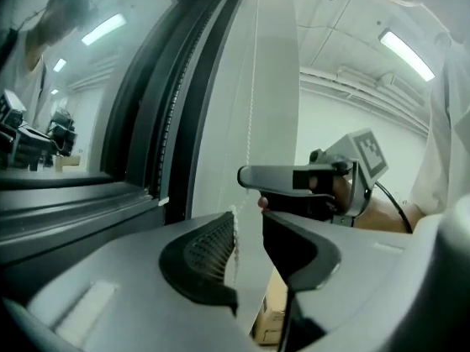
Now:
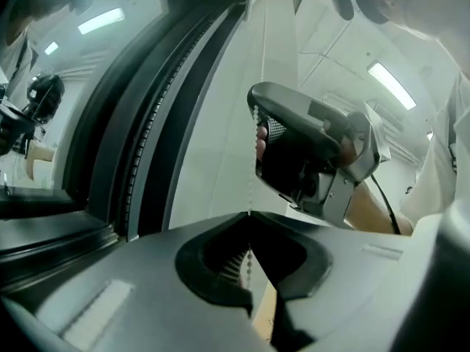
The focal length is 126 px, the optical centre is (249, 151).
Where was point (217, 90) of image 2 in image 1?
[224, 74]
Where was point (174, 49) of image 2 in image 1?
[182, 45]
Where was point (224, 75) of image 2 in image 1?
[228, 60]
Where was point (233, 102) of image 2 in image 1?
[239, 83]
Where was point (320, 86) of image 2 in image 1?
[333, 59]
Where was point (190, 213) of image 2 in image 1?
[210, 179]
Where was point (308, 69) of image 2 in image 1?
[318, 43]
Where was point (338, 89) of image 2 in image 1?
[352, 62]
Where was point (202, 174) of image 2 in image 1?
[218, 146]
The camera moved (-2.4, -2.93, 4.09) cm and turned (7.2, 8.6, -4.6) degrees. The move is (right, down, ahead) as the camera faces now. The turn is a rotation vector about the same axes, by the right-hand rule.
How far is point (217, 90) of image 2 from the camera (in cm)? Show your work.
In image 1: (224, 74)
Lens distortion: too large to triangulate
Estimated depth ≈ 28.0 cm
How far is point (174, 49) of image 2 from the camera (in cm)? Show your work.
In image 1: (182, 45)
Lens distortion: too large to triangulate
Estimated depth ≈ 19.1 cm
